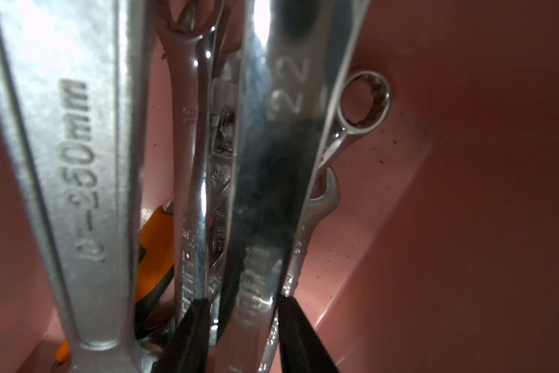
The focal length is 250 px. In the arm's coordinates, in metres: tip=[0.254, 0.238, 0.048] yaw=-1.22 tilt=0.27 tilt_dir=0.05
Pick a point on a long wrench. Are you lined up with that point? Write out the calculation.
Long wrench: at (56, 22)
Spot straight below the gripper: (251, 315)
Error right in the picture ≈ -0.036 m
Error up in the picture ≈ 0.084 m
Picture right, in the arm's axes = (cos(yaw), sin(yaw)) = (cos(-1.22), sin(-1.22)) = (0.344, -0.939)
Picture up, in the arm's axes = (-sin(yaw), cos(yaw)) = (0.939, 0.344)
Move = error right × picture right + error up × picture up = -0.036 × (0.344, -0.939) + 0.084 × (0.939, 0.344) = (0.066, 0.063) m
New position = tip + move = (0.254, 0.238) + (0.066, 0.063) = (0.320, 0.301) m
Distance to move = √(0.066² + 0.063²) = 0.091 m
Lined up (within 0.02 m)? 0.091 ≥ 0.02, so no
